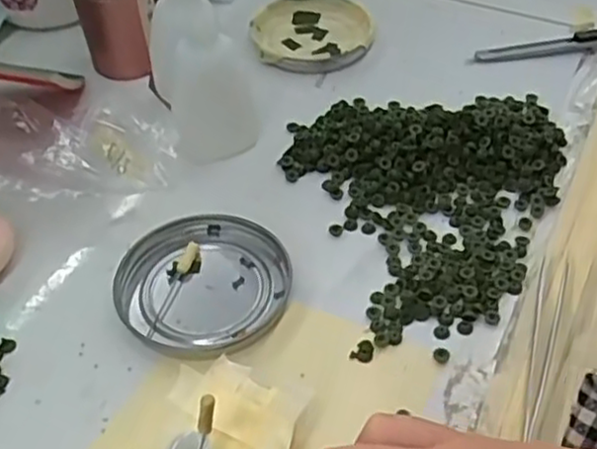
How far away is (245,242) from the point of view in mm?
359

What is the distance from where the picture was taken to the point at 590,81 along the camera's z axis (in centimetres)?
43.8

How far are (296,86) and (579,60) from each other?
184 mm

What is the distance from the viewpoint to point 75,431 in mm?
296

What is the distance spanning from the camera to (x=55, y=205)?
366 millimetres

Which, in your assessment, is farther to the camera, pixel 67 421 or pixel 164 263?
pixel 164 263

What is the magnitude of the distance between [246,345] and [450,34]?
0.27 m

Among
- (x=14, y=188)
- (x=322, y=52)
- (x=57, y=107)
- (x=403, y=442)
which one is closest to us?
(x=403, y=442)

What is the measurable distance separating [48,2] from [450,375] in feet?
1.16

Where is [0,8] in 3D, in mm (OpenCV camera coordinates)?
(-191, -139, 485)

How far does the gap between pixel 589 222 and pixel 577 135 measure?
7.8cm

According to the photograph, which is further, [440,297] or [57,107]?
[57,107]

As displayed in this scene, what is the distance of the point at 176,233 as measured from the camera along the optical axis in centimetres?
36.1

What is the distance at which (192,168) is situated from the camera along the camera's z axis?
15.72 inches

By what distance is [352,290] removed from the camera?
1.113 ft

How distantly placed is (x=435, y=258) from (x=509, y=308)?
0.04 metres

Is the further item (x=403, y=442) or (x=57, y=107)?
(x=57, y=107)

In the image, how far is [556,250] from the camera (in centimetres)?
34.1

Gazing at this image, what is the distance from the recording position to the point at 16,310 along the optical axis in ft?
1.11

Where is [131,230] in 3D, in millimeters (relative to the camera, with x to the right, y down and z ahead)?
(-83, 3, 368)

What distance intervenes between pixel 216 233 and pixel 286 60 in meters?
0.15

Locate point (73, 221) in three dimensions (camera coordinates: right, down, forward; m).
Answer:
(-0.111, -0.001, 0.365)

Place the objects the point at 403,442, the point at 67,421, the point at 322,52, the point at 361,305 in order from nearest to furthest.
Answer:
the point at 403,442 < the point at 67,421 < the point at 361,305 < the point at 322,52
